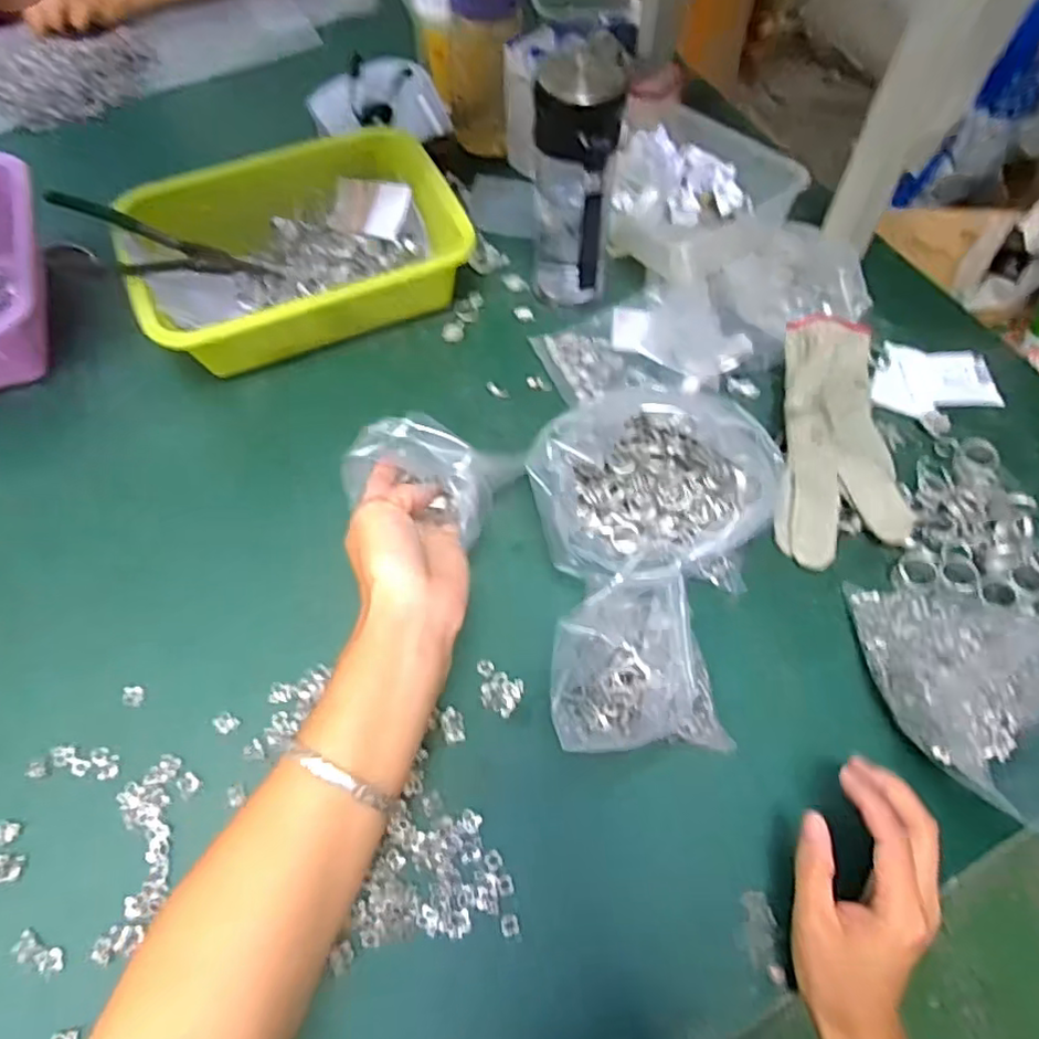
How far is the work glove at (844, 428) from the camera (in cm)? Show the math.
Opposite edges: (829, 316), (885, 546)
Physical size: about 18.1 cm
Size in pixels = sqrt((885 - 829)^2 + (546 - 316)^2) = 237 px
Focal length: about 690 px
Distance from the camera = focal length * physical size / size in pixels = 690 * 18.1 / 237 = 52.7 cm
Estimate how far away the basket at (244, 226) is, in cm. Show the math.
Opposite edges: (128, 301), (458, 200)
Physical size: about 30.7 cm
Size in pixels = sqrt((458 - 128)^2 + (301 - 200)^2) = 345 px
Distance from the camera = focal length * physical size / size in pixels = 690 * 30.7 / 345 = 61.4 cm
